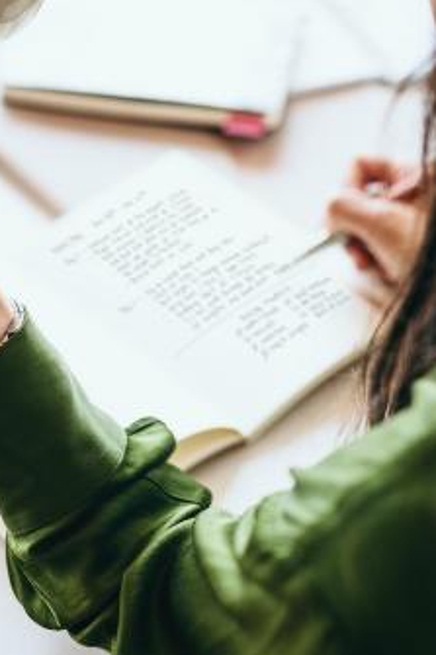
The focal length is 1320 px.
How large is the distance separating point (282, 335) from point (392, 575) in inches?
14.4

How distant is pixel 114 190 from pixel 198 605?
1.47 ft

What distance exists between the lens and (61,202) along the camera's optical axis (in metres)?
1.08

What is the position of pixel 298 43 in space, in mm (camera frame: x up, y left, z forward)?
(268, -77, 1241)

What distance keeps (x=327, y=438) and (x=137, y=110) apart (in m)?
0.39

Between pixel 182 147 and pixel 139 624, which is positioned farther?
pixel 182 147

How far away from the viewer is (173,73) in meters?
1.18

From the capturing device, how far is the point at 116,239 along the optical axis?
102 centimetres

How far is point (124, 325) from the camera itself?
0.96 metres

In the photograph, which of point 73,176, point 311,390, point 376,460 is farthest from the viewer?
point 73,176

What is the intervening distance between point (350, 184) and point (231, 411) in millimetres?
257

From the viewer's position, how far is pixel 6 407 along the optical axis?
2.48 ft

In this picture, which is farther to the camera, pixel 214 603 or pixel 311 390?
pixel 311 390

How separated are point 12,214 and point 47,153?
0.28ft

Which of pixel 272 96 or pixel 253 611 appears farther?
pixel 272 96

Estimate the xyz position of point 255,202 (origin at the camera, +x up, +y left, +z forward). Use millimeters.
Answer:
(101, -30, 1070)

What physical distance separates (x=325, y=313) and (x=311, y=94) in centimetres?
31

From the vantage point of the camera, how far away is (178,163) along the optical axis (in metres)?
1.09

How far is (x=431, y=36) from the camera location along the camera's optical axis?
1.30 metres

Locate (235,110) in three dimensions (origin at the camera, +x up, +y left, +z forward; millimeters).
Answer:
(189, -16, 1144)

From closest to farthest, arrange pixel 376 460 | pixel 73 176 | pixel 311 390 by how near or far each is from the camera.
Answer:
pixel 376 460 < pixel 311 390 < pixel 73 176

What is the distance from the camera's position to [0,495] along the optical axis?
2.48 ft

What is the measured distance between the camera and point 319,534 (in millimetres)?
631
